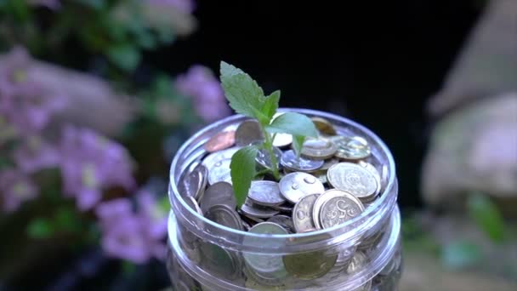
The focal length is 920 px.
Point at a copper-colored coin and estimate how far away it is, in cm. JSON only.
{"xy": [220, 141], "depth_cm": 45.3}
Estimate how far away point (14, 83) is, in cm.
67.8
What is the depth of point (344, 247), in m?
0.392
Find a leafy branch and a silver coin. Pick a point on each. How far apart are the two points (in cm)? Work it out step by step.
Leafy branch: pixel (269, 126), depth ≈ 40.3 cm
Silver coin: pixel (264, 259), depth ≈ 39.1 cm
Difference in the image plane ≈ 5.7 cm
Depth difference = 40.3 − 39.1 = 1.2 cm
Total distance = √(difference in the image plane² + depth difference²) = √(5.7² + 1.2²) = 5.8 cm
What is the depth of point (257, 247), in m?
0.386
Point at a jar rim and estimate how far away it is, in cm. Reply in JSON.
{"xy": [293, 236], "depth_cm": 38.3}
